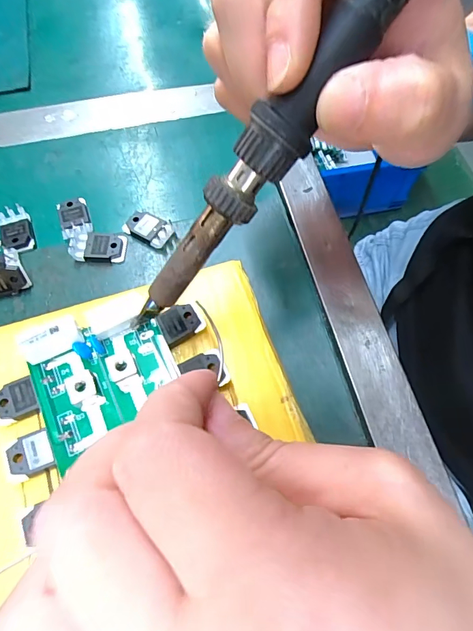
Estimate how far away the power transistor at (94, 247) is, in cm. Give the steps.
Edges: (68, 246), (126, 248)
Actual size: about 3.1 cm
Apparent size = sqrt((126 - 68)^2 + (248 - 246)^2) = 58 px
Focal length: about 390 px
Distance = focal length * actual size / apparent size = 390 * 3.1 / 58 = 20.8 cm
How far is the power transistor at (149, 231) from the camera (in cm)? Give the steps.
Edges: (130, 216), (170, 240)
Actual size: about 2.5 cm
Apparent size = sqrt((170 - 130)^2 + (240 - 216)^2) = 47 px
Distance = focal length * actual size / apparent size = 390 * 2.5 / 47 = 20.7 cm
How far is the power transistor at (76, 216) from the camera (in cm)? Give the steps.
Edges: (63, 201), (72, 236)
Actual size: about 2.0 cm
Apparent size = sqrt((72 - 63)^2 + (236 - 201)^2) = 36 px
Distance = focal length * actual size / apparent size = 390 * 2.0 / 36 = 21.7 cm
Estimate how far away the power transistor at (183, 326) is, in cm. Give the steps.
Edges: (164, 337), (199, 316)
Actual size: about 1.8 cm
Apparent size = sqrt((199 - 164)^2 + (337 - 316)^2) = 41 px
Distance = focal length * actual size / apparent size = 390 * 1.8 / 41 = 17.1 cm
